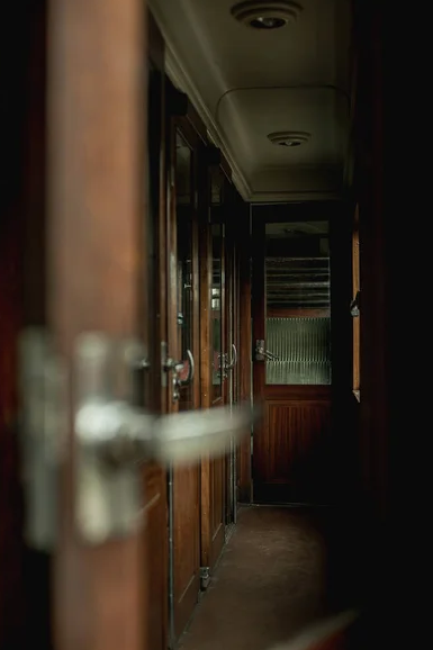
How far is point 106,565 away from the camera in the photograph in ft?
1.94

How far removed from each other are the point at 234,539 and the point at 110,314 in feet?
13.8

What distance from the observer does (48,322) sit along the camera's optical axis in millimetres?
553

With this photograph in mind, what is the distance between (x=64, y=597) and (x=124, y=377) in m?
0.17

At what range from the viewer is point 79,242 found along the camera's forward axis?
1.91 ft

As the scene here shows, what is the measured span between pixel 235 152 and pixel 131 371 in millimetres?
4505

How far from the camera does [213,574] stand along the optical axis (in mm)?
3896

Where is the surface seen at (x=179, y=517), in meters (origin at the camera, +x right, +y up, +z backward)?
(-0.14, -0.73, -2.94)

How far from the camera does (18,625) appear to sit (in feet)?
1.93

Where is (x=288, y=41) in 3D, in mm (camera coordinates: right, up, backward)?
(318, 1254, -3425)

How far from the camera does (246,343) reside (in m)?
5.63

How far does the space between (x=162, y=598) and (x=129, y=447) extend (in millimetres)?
2110

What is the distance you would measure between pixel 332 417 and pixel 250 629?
2.62 metres

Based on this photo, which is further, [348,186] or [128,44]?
[348,186]

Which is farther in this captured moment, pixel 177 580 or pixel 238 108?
pixel 238 108

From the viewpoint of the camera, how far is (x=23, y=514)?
600mm

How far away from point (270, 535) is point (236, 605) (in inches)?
51.4

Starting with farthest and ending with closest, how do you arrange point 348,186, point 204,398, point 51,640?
point 348,186
point 204,398
point 51,640

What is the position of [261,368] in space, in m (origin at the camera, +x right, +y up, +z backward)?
(0.33, -0.32, -5.76)

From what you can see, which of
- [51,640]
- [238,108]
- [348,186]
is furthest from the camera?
[348,186]

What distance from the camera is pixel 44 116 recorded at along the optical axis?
558 millimetres

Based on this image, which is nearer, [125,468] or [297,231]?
[125,468]

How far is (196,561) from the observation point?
133 inches
